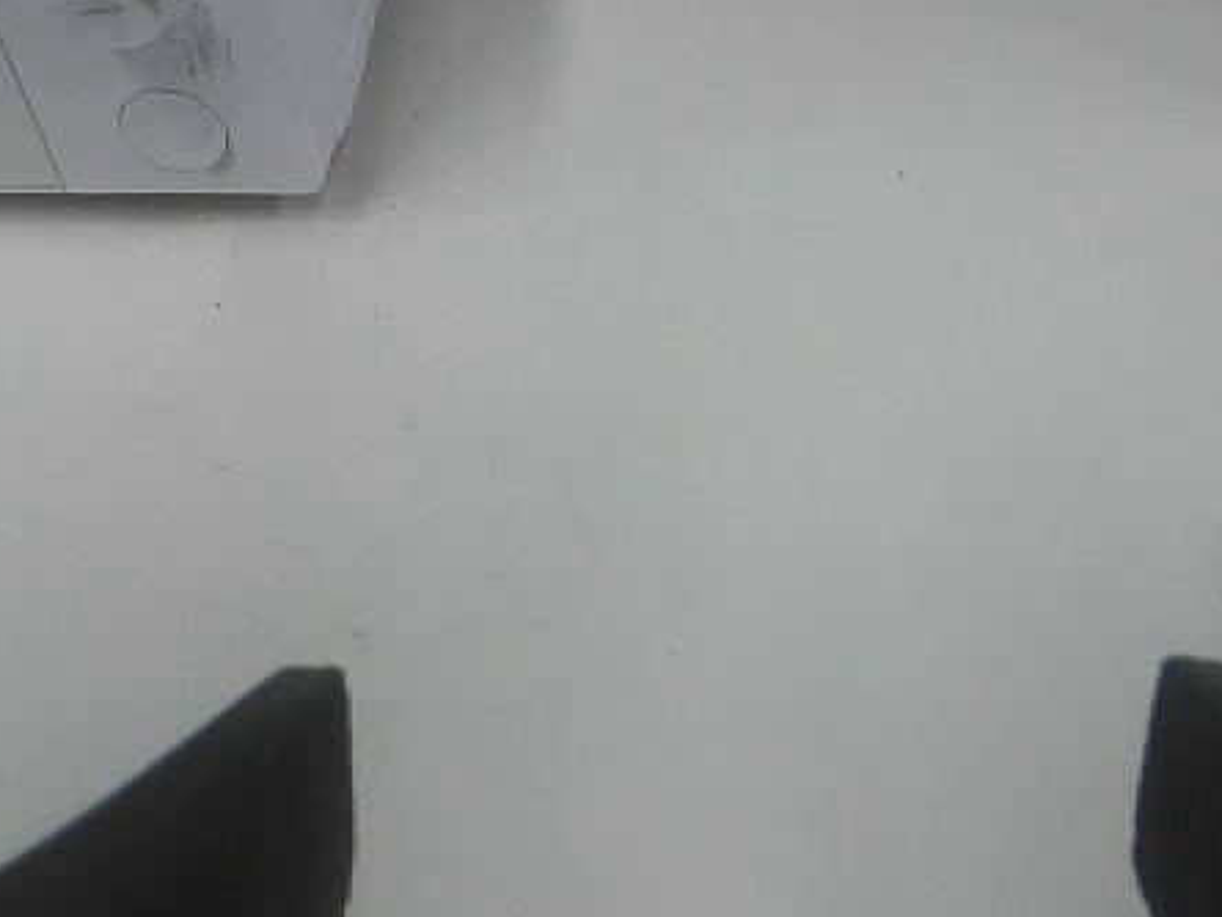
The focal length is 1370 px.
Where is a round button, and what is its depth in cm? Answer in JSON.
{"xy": [172, 128], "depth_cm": 48.5}
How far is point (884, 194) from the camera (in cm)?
54.9
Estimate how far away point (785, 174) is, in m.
0.554
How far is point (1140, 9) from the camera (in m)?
0.642
